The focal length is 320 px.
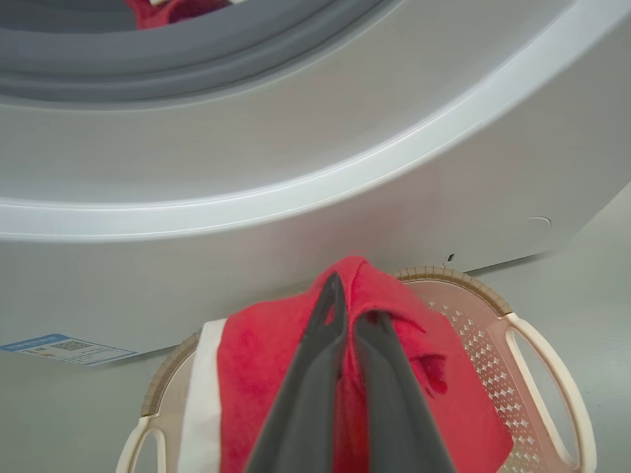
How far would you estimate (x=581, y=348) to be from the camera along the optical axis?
1.165 ft

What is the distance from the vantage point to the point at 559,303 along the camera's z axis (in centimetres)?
38.2

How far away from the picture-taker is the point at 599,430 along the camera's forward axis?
0.31 meters

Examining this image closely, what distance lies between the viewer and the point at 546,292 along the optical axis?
389 mm

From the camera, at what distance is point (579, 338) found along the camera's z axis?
1.181 feet

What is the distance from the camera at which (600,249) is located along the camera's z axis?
1.363 feet

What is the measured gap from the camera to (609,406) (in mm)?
324

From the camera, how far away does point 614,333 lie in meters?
0.36
